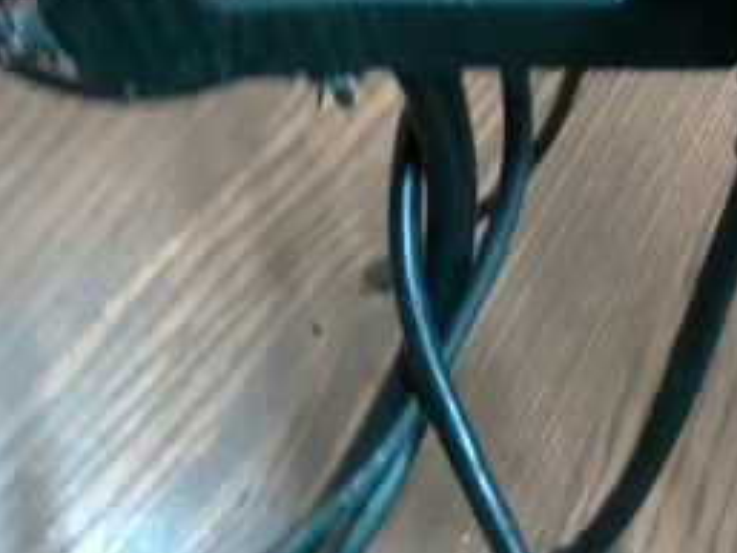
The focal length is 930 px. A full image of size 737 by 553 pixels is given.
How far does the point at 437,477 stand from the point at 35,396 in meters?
0.13

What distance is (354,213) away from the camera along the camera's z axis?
350mm

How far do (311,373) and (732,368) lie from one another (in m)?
0.16

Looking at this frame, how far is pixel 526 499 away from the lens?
0.31 metres

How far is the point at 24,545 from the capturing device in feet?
0.90

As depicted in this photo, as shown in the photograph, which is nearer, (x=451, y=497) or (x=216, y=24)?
(x=216, y=24)

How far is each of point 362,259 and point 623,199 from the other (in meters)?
0.11

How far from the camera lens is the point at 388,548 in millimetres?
294

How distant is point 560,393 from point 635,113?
13.9cm

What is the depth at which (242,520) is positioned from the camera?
0.29 m

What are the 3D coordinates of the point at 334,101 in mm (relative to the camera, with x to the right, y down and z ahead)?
(-13, -67, 373)

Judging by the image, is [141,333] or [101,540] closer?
[101,540]

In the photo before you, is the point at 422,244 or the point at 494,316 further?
the point at 494,316

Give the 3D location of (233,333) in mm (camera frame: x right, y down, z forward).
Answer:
(-45, 20, 319)

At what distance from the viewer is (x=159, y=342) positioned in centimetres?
31.3

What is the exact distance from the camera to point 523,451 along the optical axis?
31.8cm

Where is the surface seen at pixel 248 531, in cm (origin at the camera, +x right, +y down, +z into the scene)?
(-3.7, 8.0, 28.8)

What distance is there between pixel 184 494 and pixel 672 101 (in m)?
0.27

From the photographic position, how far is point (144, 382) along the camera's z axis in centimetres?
30.5

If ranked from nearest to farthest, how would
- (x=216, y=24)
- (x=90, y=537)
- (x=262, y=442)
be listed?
(x=216, y=24)
(x=90, y=537)
(x=262, y=442)

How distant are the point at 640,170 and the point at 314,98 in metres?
0.14

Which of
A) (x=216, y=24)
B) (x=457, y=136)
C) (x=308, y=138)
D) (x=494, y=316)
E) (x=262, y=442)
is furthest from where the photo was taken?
(x=308, y=138)

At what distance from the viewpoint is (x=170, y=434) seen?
0.30 metres
